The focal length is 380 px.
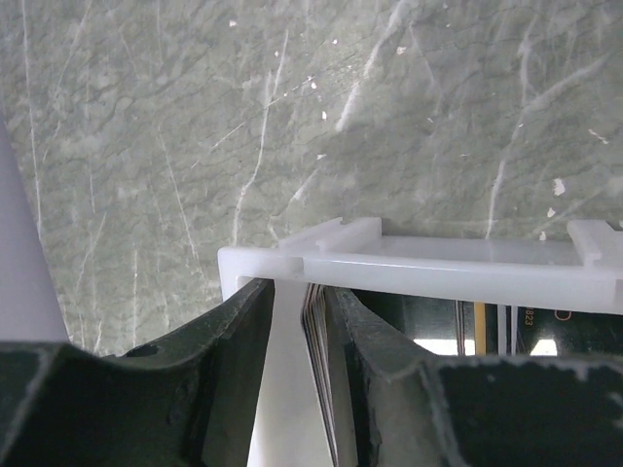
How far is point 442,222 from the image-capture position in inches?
7.06

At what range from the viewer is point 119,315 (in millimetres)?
318

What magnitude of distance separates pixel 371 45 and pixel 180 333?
15.4cm

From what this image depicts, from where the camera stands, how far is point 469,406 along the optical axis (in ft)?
0.10

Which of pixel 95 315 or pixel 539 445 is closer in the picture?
pixel 539 445

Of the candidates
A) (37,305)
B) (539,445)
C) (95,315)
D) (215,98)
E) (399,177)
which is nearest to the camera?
(539,445)

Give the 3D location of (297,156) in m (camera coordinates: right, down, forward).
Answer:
(-0.007, -0.043, 0.207)

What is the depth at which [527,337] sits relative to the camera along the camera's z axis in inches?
6.38

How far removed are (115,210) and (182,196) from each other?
0.07m

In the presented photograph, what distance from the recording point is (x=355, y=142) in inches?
7.48

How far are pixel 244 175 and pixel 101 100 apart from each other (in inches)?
5.23

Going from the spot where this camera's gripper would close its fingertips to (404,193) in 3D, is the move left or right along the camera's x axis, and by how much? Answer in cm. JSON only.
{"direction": "right", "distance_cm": 4.4}

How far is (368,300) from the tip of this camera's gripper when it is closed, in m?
0.05

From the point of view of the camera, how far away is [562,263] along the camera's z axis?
0.14 m

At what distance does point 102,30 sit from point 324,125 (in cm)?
17.8

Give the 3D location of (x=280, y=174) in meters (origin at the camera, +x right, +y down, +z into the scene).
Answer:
(-0.017, -0.034, 0.214)

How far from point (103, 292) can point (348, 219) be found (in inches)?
9.30

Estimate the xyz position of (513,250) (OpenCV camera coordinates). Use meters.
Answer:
(0.087, 0.006, 0.162)

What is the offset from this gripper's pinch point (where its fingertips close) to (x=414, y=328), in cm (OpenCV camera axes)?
(4.9, 2.6, 3.6)

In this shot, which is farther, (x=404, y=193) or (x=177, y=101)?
(x=177, y=101)

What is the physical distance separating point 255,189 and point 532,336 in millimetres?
158

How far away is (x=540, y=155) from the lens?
0.15 metres

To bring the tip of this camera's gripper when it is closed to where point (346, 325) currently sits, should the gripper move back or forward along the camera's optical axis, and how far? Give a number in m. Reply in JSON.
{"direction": "back", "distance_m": 0.057}

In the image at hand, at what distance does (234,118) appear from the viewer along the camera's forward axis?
0.723ft

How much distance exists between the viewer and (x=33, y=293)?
362mm

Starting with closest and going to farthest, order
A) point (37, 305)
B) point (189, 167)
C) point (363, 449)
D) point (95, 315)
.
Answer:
point (363, 449) < point (189, 167) < point (95, 315) < point (37, 305)
